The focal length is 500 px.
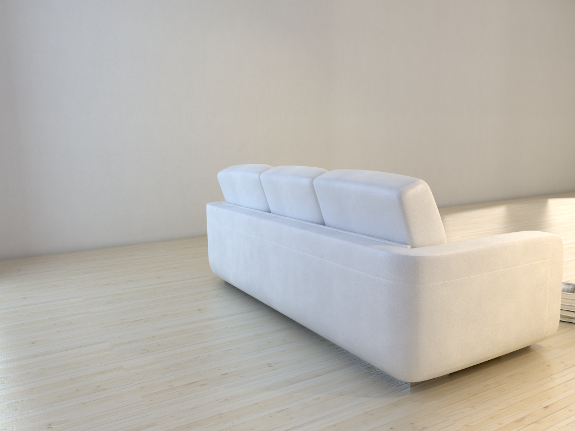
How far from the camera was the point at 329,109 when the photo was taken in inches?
240

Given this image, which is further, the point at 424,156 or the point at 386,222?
the point at 424,156

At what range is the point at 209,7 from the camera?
5.19m

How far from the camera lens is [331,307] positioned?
7.43 feet

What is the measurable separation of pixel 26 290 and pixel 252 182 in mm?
1837

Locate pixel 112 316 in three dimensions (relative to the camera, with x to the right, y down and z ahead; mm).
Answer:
(-1028, 596, 2928)

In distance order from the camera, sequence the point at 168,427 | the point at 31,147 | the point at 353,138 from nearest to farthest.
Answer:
1. the point at 168,427
2. the point at 31,147
3. the point at 353,138

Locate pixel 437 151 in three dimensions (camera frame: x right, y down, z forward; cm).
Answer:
(213, -91, 710)

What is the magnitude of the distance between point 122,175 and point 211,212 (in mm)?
1910

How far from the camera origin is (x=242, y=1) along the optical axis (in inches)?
211

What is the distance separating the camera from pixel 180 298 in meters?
3.25

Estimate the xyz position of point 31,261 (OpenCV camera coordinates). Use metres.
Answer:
(-2.26, 0.41, 4.39)

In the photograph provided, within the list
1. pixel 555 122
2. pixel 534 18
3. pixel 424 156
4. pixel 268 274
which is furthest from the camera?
pixel 555 122

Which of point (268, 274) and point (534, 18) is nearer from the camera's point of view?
point (268, 274)

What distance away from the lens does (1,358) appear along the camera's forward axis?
7.82 ft

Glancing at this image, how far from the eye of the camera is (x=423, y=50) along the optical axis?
22.1ft

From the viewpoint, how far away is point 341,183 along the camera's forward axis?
2232mm

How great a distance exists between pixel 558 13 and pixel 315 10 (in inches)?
188

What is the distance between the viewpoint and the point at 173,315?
2.92 m

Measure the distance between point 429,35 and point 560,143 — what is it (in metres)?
3.50

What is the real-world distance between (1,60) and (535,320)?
14.9ft

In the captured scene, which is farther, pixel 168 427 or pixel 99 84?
pixel 99 84

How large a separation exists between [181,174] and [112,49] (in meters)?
1.38
